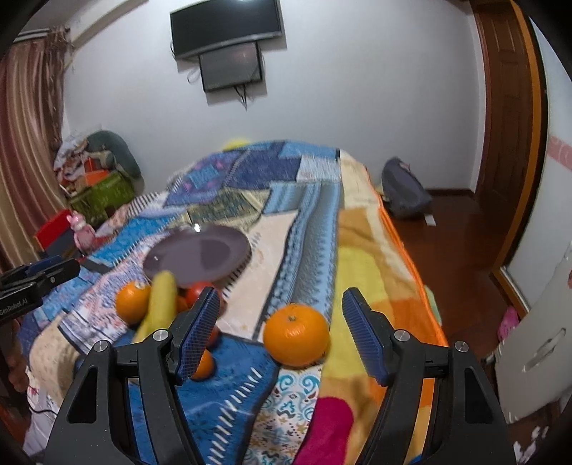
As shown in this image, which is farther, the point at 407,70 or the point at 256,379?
the point at 407,70

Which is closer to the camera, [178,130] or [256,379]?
[256,379]

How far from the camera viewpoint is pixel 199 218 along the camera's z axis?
1.628 ft

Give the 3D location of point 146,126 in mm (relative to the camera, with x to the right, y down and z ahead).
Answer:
(-1016, -851, 1311)

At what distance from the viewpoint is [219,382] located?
7.38 inches

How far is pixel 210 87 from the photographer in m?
1.130

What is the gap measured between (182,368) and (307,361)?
16.2cm

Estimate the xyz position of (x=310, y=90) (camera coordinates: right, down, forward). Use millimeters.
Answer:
(201, -963, 1214)

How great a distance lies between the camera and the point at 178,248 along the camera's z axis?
0.400 meters

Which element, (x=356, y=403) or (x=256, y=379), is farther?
(x=256, y=379)

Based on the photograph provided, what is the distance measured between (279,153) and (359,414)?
72.6cm

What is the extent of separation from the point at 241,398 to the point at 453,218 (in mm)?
1860

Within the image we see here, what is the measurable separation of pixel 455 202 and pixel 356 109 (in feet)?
4.016

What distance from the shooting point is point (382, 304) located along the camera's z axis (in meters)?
0.244

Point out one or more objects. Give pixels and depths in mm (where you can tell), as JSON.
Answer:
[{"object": "orange-yellow fleece", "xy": [368, 272], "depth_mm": 286}, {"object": "tomato", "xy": [196, 291]}]

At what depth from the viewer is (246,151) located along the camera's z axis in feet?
2.471

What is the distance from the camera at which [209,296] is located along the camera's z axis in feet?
0.346

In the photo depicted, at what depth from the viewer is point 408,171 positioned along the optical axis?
1.363m
